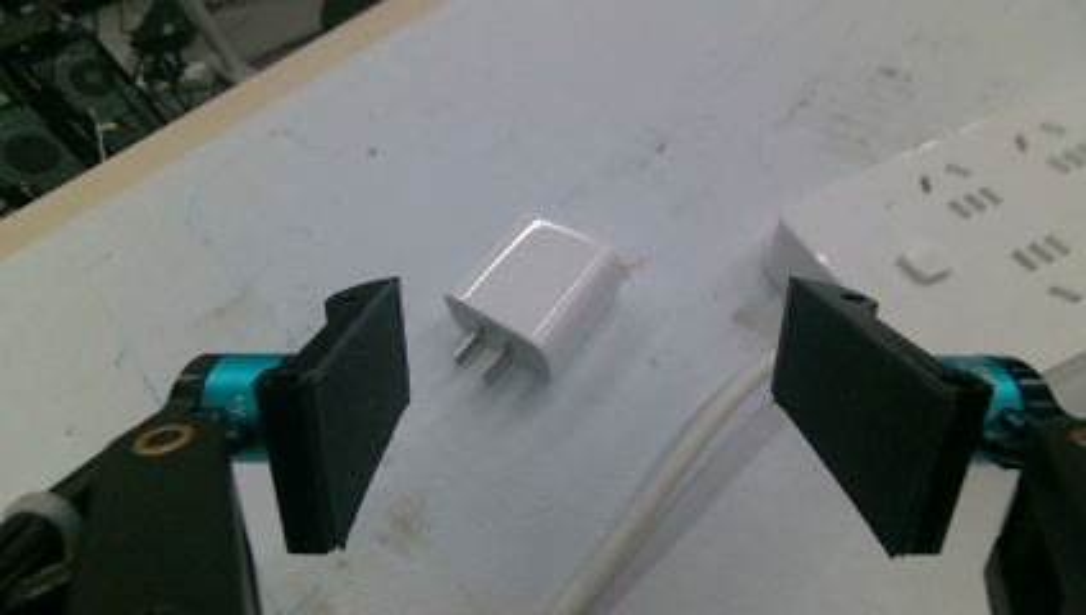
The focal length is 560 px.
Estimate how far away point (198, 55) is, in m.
1.756
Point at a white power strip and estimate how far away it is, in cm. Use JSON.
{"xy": [948, 234], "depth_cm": 18.3}
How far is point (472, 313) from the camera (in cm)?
19.9
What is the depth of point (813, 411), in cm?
9.7
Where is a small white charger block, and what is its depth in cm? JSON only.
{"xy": [528, 301], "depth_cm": 19.3}
